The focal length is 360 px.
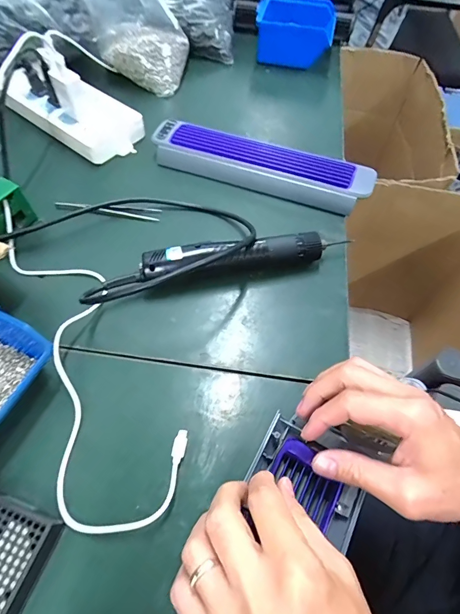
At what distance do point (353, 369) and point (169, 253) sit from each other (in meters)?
0.215

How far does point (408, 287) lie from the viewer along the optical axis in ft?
3.590

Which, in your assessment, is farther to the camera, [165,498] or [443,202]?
[443,202]

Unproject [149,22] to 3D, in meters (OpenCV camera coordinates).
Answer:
(-0.134, -0.472, 0.602)

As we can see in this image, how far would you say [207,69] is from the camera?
0.665 meters

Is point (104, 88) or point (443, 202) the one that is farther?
point (443, 202)

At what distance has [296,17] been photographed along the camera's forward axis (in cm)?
65.7

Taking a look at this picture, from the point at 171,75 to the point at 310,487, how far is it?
24.53 inches

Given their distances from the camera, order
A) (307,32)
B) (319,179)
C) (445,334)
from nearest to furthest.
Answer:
(319,179)
(307,32)
(445,334)

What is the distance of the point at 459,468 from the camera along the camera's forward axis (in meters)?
0.239

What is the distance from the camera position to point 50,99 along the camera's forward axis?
52.2 cm

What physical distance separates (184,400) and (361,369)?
6.32 inches

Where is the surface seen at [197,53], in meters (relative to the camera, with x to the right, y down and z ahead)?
(-0.059, -0.459, 0.657)

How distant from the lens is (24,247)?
426 mm

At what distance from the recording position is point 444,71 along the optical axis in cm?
128.5

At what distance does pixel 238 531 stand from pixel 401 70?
1.373 metres

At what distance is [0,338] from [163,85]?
468mm

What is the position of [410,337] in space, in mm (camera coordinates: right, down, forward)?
(611, 102, 1224)

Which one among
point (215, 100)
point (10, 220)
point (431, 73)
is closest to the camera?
point (10, 220)

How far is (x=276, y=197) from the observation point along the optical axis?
0.485 metres

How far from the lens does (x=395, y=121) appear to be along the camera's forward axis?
1273 mm

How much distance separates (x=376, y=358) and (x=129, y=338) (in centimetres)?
100.1
